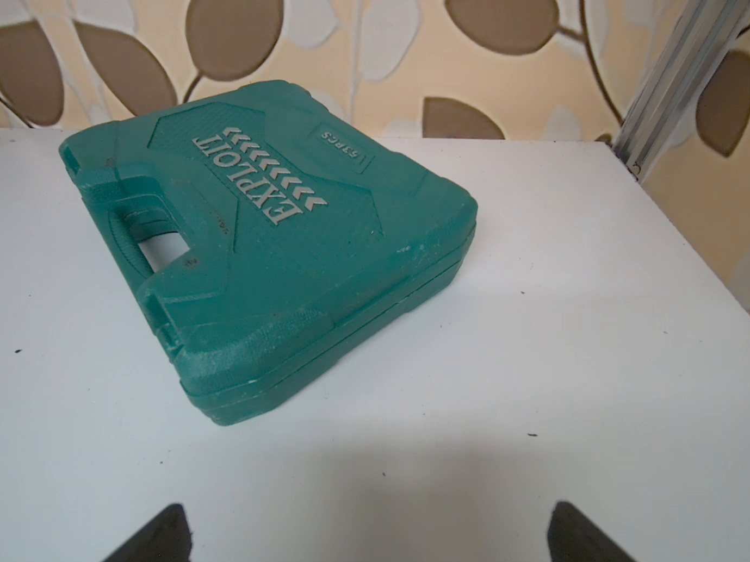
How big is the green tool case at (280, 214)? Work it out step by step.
Physical span ≈ 18.3 cm
Opposite edges: (133, 293), (397, 152)
Apparent span = √((397 − 133)² + (293 − 152)²) = 299 px
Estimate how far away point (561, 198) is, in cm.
33.7
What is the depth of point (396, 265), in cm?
19.1
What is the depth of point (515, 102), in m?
0.371
